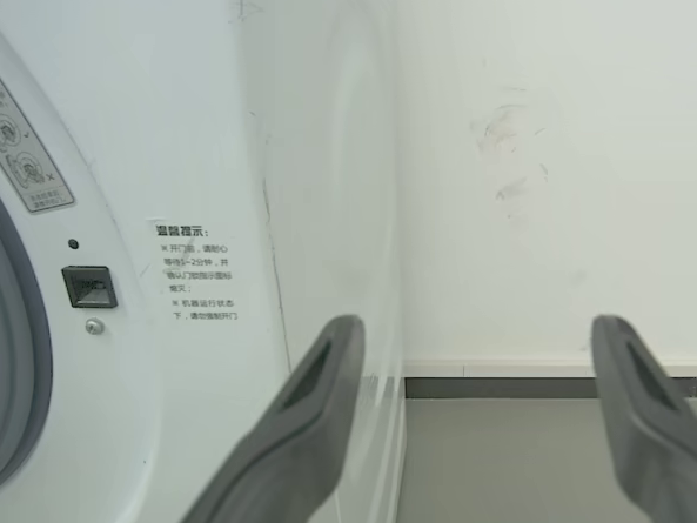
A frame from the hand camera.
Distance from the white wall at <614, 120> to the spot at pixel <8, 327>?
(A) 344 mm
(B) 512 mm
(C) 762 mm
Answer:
C
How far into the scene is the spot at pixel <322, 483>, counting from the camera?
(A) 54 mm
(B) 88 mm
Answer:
B
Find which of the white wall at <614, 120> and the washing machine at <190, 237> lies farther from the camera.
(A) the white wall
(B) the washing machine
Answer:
A
